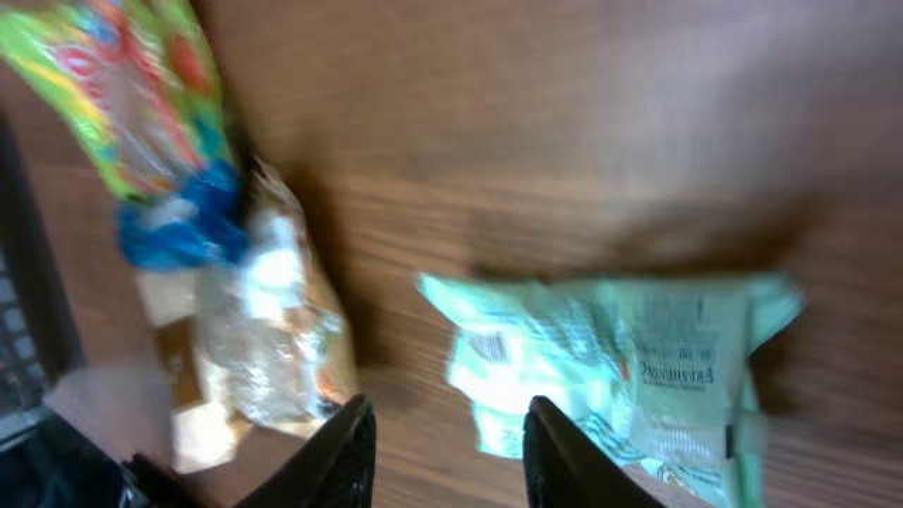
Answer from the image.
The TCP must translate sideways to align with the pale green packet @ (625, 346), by 5.4 centimeters right.
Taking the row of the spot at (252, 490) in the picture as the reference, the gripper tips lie above it.
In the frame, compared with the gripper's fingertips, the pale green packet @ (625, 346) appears higher.
